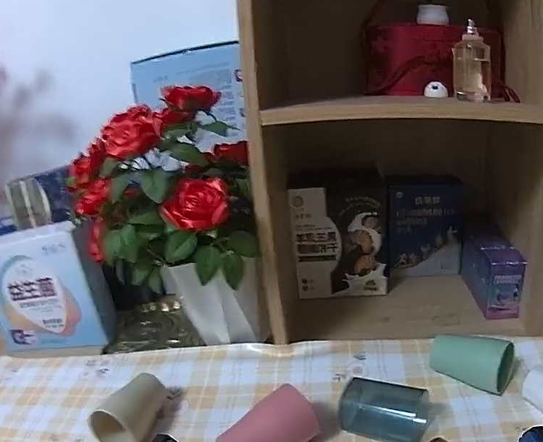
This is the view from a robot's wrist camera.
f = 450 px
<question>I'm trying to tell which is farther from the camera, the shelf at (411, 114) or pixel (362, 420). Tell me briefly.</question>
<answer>The shelf at (411, 114), by depth.</answer>
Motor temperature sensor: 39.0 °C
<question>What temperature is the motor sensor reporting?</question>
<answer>39.0 °C</answer>
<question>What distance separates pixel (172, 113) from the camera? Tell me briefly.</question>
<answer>Around 60.1 cm.</answer>
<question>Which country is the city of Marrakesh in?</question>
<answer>Marrakesh is in Morocco.</answer>
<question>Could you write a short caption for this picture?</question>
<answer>Red roses and a wooden shelf of boxes stand behind a table of tipped-over cups.</answer>
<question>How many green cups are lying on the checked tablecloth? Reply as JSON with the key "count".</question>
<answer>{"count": 1}</answer>
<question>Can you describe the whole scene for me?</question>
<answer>Several cups lie on their sides on a checked tablecloth in the foreground. Behind them, red roses stand in a white vase beside a wooden shelf unit that holds boxes and a bottle. A light-coloured box with Chinese writing sits to the left of the flowers.</answer>
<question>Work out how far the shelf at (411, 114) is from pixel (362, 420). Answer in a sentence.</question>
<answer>I get 37.4 cm.</answer>
